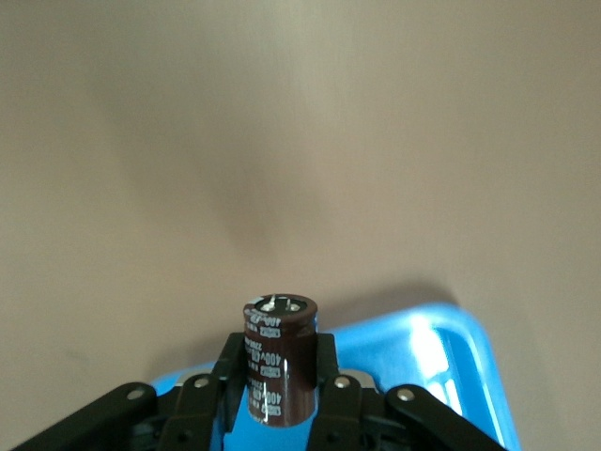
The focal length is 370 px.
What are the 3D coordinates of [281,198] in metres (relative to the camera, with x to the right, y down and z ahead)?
(-0.017, -0.024, 0.281)

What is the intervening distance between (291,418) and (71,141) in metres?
0.278

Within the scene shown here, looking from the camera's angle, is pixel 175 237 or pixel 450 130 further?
pixel 175 237

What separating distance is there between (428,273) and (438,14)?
19.0 cm

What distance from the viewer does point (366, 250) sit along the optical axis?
0.278 m

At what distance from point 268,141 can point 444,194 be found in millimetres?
139

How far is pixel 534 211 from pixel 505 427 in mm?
152

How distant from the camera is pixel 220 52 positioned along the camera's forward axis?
277 mm

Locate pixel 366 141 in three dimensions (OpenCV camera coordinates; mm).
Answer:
(47, -66, 273)

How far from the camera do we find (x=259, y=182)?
0.281 metres

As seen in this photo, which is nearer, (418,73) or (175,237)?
(418,73)

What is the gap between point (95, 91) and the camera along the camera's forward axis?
0.943 ft

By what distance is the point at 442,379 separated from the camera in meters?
0.273

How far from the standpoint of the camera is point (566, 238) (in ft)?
0.868

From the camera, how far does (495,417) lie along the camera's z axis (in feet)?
0.791

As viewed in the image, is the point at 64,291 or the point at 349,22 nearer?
the point at 349,22

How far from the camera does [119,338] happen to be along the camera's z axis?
299 mm

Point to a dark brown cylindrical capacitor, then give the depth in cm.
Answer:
(279, 357), 13.5 cm
